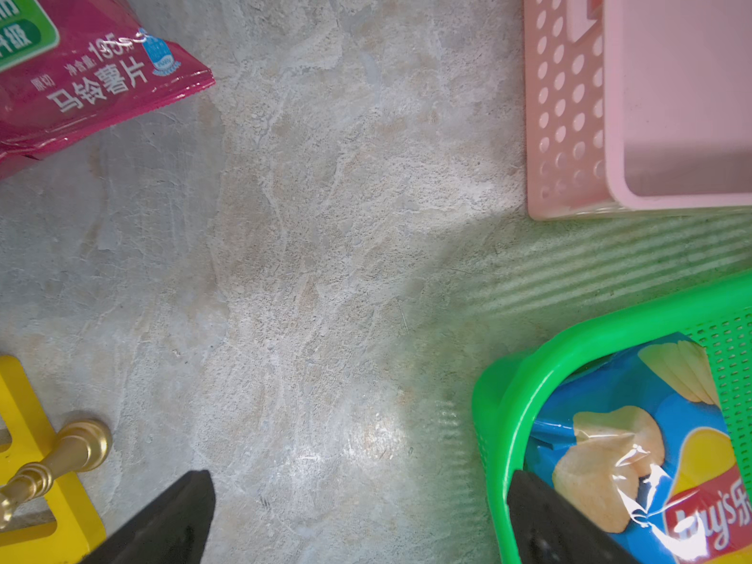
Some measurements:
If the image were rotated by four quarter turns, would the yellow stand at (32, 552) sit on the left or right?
left
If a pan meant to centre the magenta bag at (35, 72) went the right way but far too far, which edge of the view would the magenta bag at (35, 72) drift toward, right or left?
right
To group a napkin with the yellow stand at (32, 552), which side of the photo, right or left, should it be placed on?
left
